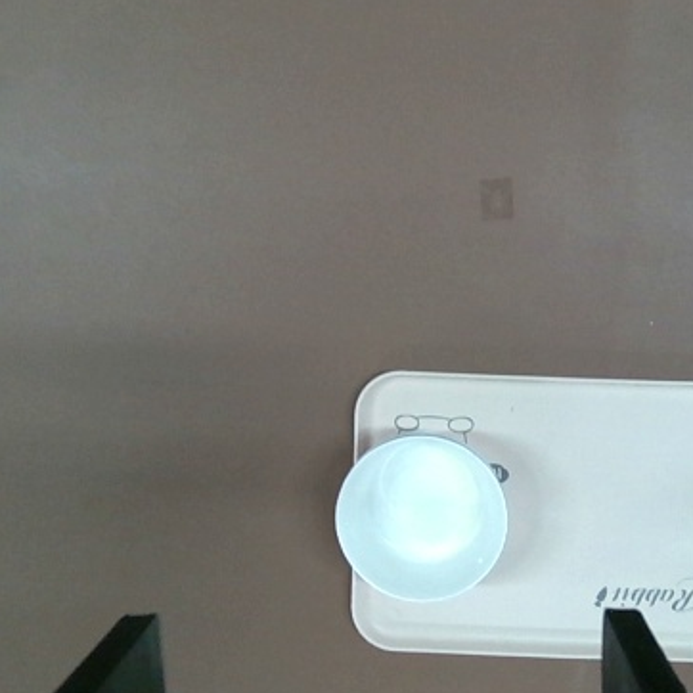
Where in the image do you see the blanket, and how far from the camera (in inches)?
Not in the image.
